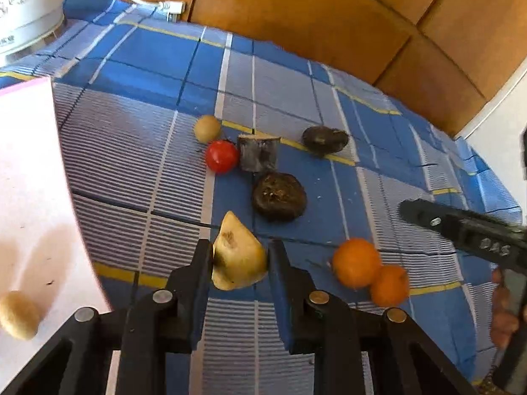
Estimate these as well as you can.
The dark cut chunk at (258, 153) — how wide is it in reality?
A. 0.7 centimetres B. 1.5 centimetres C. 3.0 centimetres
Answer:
C.
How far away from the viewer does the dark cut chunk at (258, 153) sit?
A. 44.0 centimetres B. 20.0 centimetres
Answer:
B.
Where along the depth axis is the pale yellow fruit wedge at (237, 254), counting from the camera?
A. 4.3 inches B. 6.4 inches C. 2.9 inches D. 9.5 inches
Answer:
A.
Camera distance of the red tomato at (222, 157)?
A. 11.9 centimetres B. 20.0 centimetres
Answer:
B.
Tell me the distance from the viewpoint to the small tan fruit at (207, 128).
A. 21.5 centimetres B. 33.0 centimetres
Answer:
A.
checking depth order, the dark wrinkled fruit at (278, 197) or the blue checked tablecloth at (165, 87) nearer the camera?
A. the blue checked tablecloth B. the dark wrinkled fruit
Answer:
B.
